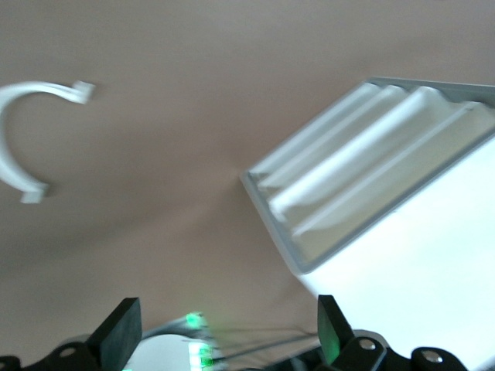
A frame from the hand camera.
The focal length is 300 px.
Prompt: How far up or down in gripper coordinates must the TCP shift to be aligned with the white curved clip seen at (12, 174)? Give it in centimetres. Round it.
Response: Go 6 centimetres up.

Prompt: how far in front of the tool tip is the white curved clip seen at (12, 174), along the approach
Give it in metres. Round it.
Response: Estimated 0.27 metres.

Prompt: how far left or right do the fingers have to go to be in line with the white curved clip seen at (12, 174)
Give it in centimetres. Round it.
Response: From here, 33 centimetres left.

